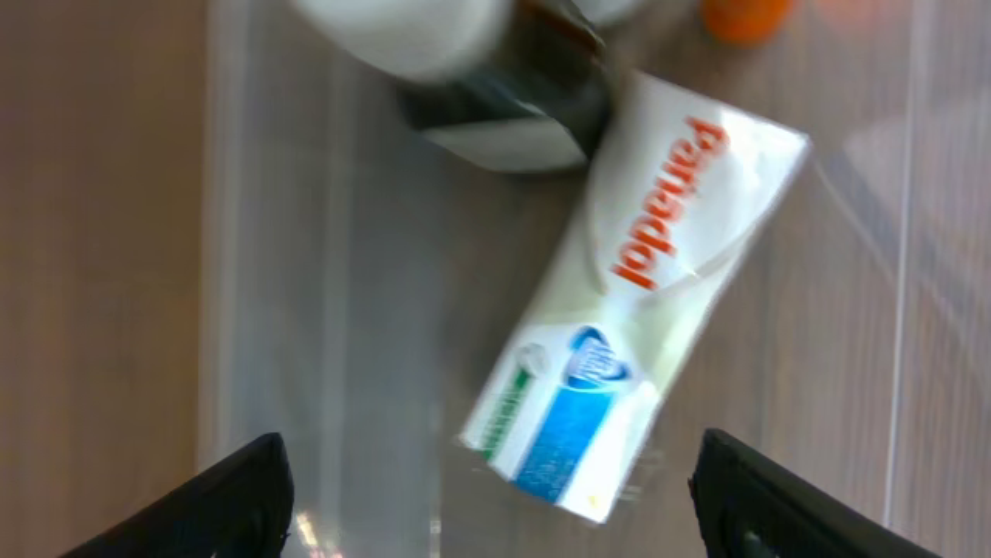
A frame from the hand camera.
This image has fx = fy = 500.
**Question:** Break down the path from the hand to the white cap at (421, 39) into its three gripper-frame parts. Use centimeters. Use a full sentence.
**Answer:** My fingers reach the white cap at (421, 39) once I move 1.1 cm left, 7.1 cm up and 1.8 cm forward.

